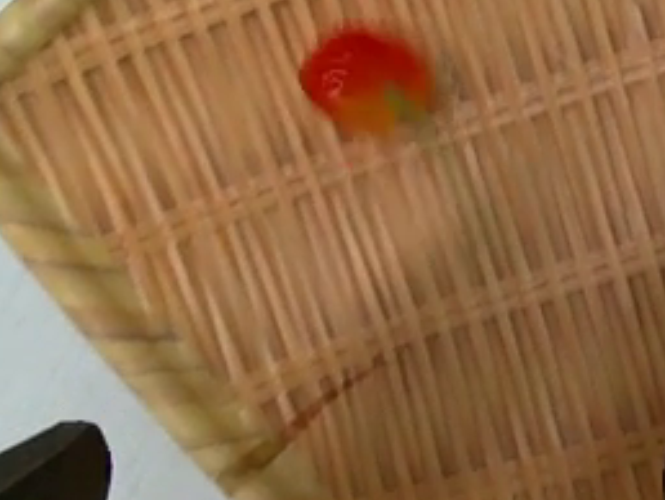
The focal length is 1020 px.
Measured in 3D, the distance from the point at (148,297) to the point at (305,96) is 5.4 cm.
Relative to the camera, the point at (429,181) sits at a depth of 20.6 cm.
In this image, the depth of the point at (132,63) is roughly 21.2 cm.
